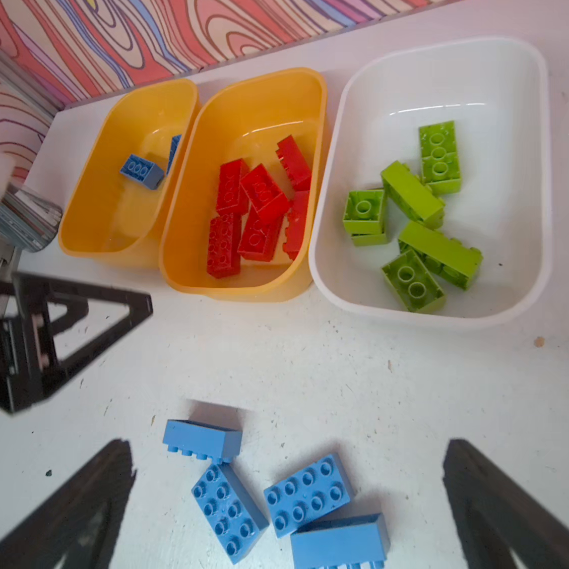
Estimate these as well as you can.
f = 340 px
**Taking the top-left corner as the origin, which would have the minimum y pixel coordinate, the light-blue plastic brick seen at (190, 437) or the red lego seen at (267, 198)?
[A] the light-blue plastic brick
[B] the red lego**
B

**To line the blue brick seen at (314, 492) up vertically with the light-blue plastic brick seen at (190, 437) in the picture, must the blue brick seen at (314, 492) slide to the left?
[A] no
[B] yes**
B

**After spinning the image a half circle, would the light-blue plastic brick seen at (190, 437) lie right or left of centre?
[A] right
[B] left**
A

